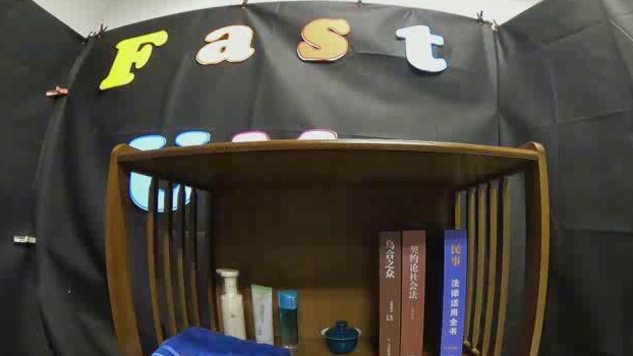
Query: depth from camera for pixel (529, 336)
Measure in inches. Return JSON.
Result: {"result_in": 11.9}
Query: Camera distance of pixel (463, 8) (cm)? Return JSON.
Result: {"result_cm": 136.3}
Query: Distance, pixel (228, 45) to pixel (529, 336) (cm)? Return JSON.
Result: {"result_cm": 145.3}
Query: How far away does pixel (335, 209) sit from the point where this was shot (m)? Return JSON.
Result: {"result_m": 0.703}
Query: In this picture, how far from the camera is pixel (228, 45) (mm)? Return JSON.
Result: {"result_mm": 1273}
